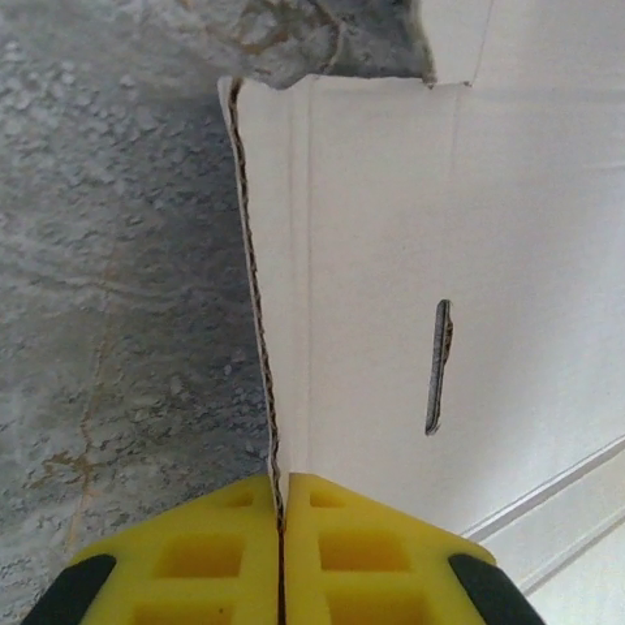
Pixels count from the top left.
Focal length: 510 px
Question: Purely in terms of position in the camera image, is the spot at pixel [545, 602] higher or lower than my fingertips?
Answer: lower

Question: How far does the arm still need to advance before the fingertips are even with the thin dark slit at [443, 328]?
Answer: approximately 5 cm

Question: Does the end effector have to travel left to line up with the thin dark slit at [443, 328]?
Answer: no

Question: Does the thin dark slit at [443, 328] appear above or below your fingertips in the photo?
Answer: above

